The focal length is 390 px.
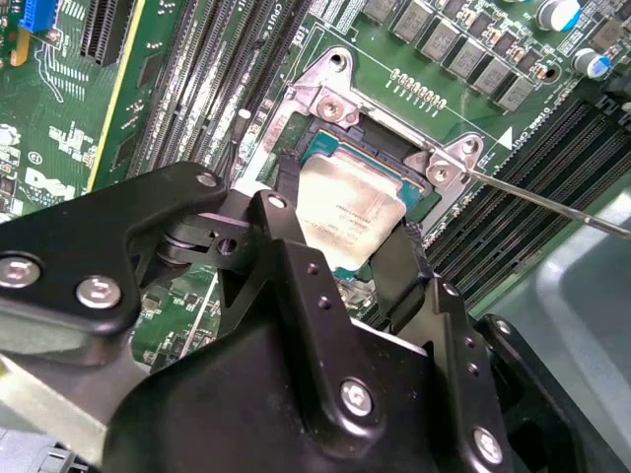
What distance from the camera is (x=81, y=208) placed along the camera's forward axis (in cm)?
7.4

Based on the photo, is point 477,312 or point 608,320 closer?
point 608,320

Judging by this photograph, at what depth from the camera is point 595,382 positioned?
5.15 inches

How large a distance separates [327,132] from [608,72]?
88 mm

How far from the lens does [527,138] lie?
0.453ft

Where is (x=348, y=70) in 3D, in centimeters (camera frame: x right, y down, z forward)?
(1.1, -5.3, 12.6)

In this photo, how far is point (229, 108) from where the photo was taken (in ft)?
0.439

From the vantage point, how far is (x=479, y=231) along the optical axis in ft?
0.523

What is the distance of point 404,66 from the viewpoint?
0.413 feet

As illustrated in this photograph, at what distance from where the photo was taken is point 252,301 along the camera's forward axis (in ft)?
0.299

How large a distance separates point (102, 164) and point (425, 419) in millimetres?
110

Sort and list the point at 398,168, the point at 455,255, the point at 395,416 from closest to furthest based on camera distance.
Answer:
the point at 395,416
the point at 398,168
the point at 455,255

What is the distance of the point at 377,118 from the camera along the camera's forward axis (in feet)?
0.428

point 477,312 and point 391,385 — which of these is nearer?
point 391,385

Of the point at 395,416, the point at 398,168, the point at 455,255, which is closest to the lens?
the point at 395,416

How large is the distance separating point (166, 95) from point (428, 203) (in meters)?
0.103

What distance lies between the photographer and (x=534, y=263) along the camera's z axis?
168 millimetres

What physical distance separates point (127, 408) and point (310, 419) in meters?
0.027

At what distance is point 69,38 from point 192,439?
0.132 metres

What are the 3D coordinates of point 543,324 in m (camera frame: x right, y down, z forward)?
(0.093, 0.037, 0.158)

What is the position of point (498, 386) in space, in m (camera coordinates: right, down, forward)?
(0.048, 0.040, 0.101)

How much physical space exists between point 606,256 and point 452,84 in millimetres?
91

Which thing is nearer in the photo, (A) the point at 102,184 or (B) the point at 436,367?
(B) the point at 436,367
